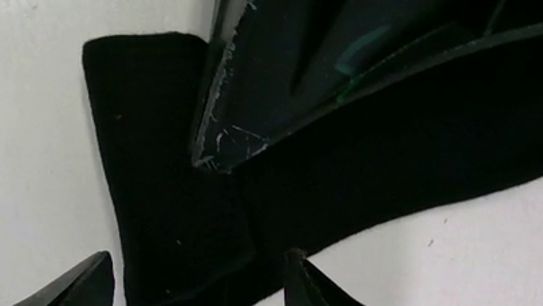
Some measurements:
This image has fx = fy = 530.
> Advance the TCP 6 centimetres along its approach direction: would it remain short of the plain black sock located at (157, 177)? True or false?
False.
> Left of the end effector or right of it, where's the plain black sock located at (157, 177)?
left
